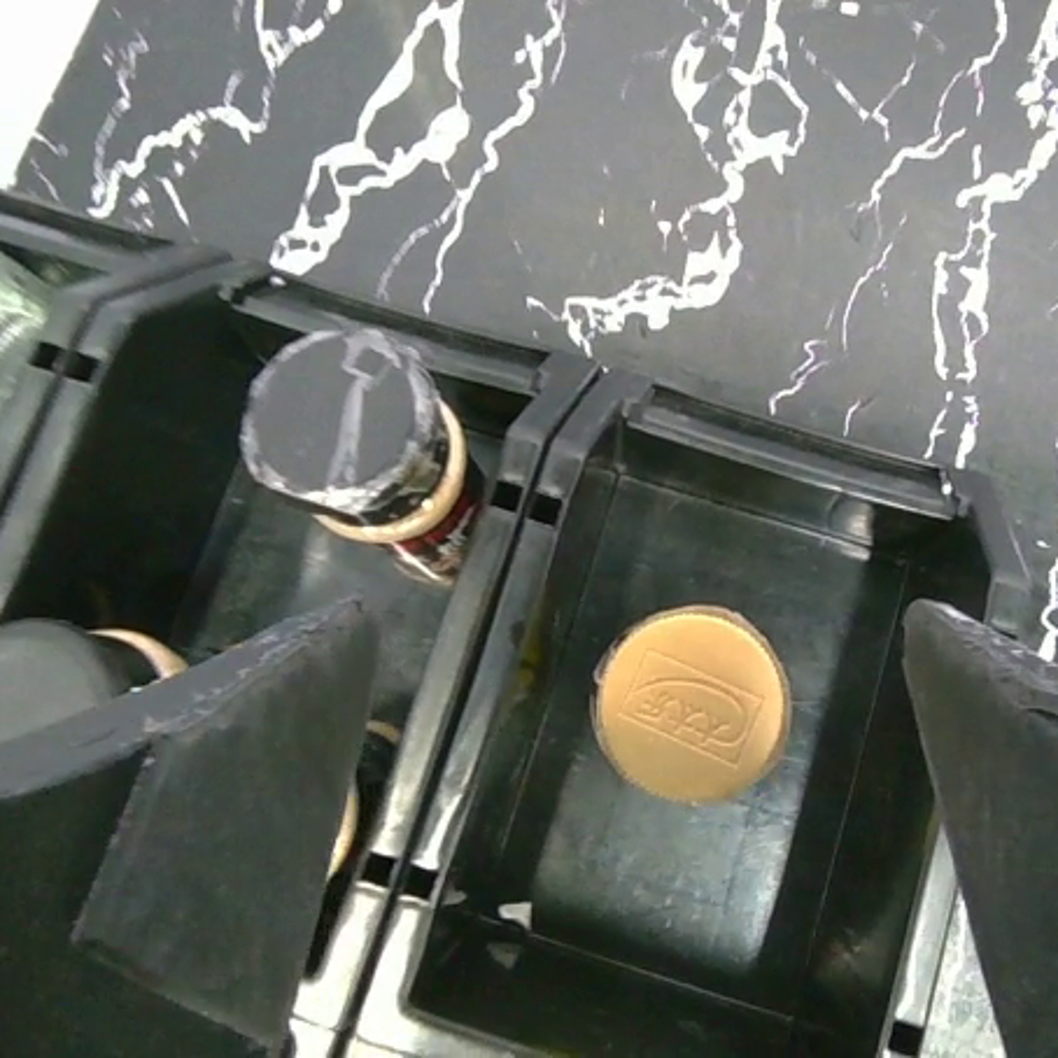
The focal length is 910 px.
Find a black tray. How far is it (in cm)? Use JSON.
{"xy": [138, 523], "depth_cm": 25.3}
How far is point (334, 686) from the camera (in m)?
0.127
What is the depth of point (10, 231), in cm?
26.8
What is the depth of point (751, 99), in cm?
32.2
